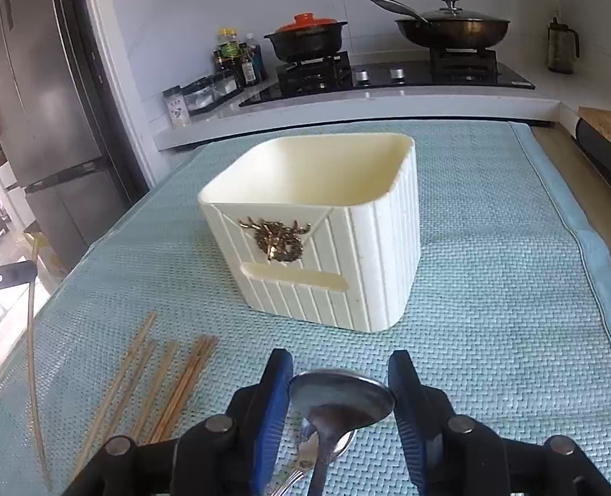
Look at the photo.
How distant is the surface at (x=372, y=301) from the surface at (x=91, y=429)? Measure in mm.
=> They're about 293mm apart.
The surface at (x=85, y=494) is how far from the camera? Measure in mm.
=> It's roughly 47mm from the lens.
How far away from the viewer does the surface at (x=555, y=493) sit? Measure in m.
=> 0.04m.
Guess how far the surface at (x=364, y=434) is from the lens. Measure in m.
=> Its depth is about 0.21m.
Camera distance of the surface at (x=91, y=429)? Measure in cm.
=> About 25cm from the camera.
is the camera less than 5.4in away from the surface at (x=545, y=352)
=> Nope
